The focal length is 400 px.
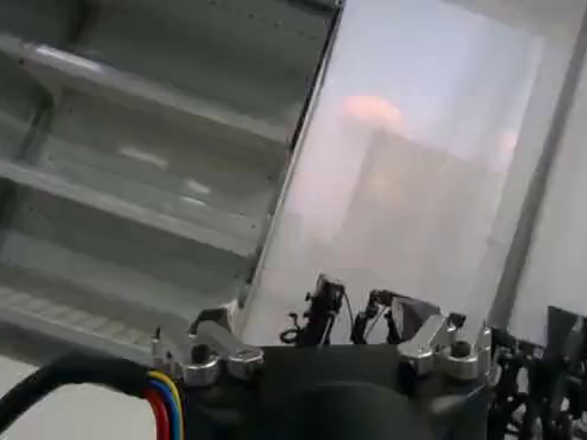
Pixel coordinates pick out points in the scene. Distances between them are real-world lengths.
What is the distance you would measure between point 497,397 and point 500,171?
3.360 ft

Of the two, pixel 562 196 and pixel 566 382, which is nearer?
pixel 566 382

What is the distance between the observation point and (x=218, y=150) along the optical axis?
4.917 ft

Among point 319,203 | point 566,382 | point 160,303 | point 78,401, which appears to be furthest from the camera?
point 319,203

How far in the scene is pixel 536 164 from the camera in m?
1.769

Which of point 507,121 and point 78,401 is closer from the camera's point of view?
point 78,401

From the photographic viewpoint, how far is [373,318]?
124.2 cm

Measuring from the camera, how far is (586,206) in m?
1.773

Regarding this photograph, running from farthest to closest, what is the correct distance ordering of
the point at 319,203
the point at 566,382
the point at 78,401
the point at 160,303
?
1. the point at 319,203
2. the point at 160,303
3. the point at 566,382
4. the point at 78,401

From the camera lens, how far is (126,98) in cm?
129.1

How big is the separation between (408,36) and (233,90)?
852mm

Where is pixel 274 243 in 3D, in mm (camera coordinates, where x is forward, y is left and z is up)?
(1651, 78, -97)

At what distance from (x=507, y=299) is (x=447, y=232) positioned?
402mm

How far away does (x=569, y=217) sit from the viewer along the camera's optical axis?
5.801ft

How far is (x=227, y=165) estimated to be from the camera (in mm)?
1499

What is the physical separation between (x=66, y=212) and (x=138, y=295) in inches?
15.64

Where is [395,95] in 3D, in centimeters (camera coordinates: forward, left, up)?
(175.4, -45.4, 55.5)

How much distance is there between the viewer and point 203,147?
4.917ft

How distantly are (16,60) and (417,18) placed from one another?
1.575 metres

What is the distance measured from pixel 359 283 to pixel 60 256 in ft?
3.793

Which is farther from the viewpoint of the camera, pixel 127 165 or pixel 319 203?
pixel 319 203

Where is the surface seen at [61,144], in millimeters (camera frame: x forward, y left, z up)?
(1485, 852, 278)

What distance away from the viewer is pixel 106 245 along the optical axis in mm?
1450
